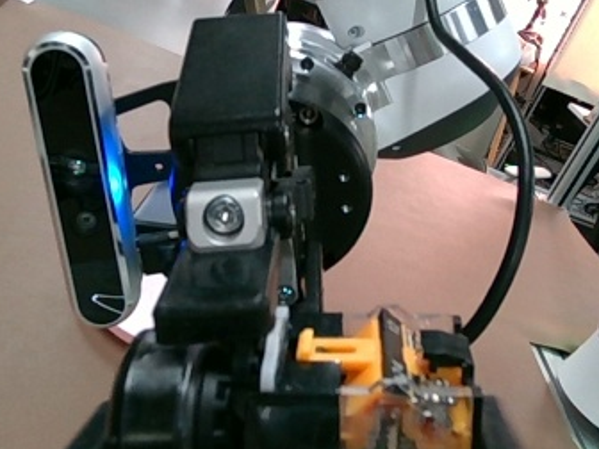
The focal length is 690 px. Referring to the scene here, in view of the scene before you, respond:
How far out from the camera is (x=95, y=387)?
0.597 metres

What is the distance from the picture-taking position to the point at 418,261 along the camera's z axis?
1006 millimetres

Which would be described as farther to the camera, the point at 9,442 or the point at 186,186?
the point at 9,442

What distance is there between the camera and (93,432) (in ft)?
0.481

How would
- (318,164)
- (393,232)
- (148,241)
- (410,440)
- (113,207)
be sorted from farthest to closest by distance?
(393,232)
(318,164)
(148,241)
(113,207)
(410,440)

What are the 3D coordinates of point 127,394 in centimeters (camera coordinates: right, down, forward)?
(-3.5, 3.5, 14.9)

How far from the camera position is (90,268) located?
0.241m

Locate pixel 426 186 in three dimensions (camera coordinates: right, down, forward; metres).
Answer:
(0.237, -0.072, 1.268)

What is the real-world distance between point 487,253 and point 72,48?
997 millimetres

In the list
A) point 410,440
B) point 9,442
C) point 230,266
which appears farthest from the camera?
point 9,442

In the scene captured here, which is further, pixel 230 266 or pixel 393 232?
pixel 393 232

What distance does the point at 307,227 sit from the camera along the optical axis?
0.922 feet

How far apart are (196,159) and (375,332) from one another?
6.7 cm

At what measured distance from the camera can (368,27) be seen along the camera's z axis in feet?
1.195

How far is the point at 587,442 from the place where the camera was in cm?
79.1

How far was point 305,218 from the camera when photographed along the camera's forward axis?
0.829ft

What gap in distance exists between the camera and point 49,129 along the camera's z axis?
21.9cm

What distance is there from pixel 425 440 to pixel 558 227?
1.317 meters

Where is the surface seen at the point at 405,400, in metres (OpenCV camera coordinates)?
(0.021, 0.035, 0.140)

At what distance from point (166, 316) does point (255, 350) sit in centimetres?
2.1

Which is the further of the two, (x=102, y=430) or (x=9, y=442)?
(x=9, y=442)

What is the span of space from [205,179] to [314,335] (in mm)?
51

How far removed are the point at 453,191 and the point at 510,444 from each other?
1204 mm
